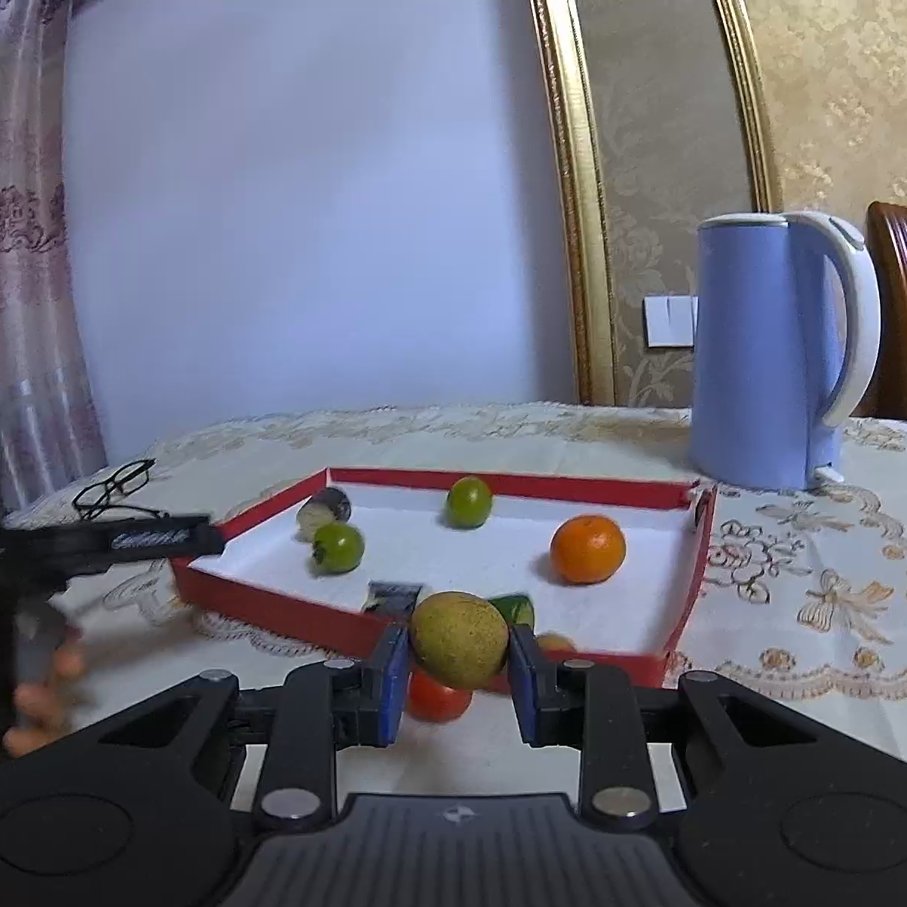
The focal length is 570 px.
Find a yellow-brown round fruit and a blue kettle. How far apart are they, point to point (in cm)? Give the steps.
Yellow-brown round fruit: pixel (459, 638), depth ≈ 12.8 cm
Blue kettle: pixel (776, 350), depth ≈ 38.7 cm
Offset in the image plane ≈ 29.7 cm
Depth offset = 38.7 - 12.8 = 25.9 cm
Total distance = √(offset in the image plane² + depth offset²) = √(29.7² + 25.9²) = 39.4 cm
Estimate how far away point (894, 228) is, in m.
0.734
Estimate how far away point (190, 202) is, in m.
1.052
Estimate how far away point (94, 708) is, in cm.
24.7
